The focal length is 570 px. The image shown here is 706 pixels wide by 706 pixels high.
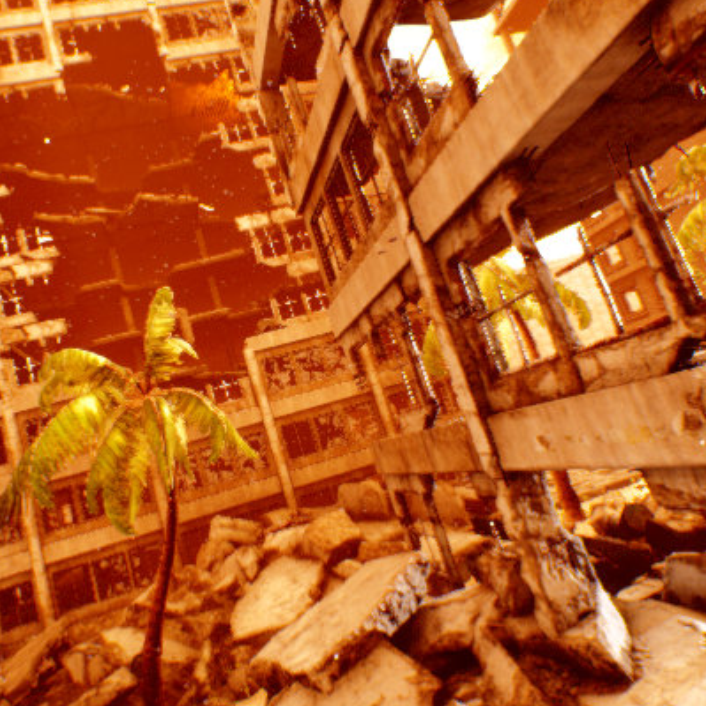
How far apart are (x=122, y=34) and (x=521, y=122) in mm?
29948

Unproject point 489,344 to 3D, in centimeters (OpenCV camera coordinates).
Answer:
(160, -11, 714)

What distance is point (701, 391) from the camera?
4330mm

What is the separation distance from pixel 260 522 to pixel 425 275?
55.0ft

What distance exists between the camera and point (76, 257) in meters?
30.4

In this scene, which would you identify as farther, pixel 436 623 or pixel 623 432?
pixel 436 623

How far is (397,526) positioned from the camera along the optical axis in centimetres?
1900

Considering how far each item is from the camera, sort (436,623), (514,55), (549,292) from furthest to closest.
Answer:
(436,623), (549,292), (514,55)

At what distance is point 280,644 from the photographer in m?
9.42

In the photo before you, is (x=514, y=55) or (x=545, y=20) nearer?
(x=545, y=20)

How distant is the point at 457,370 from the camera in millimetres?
7440

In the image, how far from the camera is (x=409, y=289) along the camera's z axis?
854 centimetres

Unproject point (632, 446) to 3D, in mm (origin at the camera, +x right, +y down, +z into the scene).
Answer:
(2288, 777, 5089)

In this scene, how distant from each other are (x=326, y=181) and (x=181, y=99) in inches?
924

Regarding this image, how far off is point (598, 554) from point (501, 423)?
4670 millimetres

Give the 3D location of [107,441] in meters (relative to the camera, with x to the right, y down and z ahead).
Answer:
(-5.14, 1.83, 11.22)

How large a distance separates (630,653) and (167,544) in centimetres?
841

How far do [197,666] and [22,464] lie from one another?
6.33 metres

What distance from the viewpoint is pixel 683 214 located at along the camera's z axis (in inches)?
1228

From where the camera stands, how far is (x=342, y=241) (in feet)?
35.8

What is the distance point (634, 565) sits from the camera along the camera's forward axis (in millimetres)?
10960

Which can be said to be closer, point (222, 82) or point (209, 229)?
point (222, 82)

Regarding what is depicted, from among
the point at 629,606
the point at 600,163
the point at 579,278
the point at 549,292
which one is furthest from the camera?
the point at 579,278
